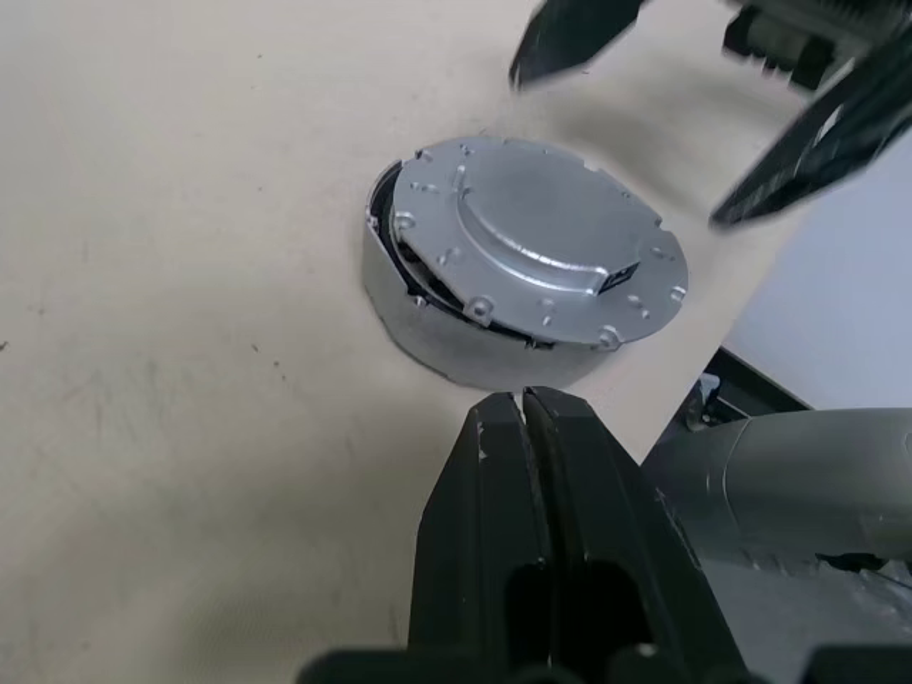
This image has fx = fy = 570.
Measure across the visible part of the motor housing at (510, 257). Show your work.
True size ≈ 8.7 cm
Edge pixels: (388, 331), (624, 188)
Size in pixels = √((624 - 388)² + (331 - 188)²) = 276 px
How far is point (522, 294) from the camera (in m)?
0.145
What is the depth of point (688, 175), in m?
0.257
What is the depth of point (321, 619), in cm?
12.0
